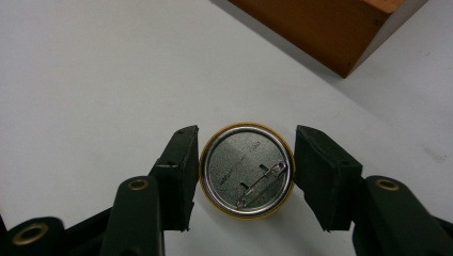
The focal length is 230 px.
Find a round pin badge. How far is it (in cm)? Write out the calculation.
Location: (246, 170)
Opposite edges: (246, 123), (246, 218)
Size in the image = 218 − 123 = 95 px
Physical size ≈ 3.7 cm
Distance = focal length × physical size ÷ size in the image = 230 × 3.7 ÷ 95 = 9.0 cm
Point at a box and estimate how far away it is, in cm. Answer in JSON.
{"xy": [330, 32], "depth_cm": 13.9}
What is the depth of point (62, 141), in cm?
14.7
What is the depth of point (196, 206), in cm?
12.5
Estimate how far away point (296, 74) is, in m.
0.16
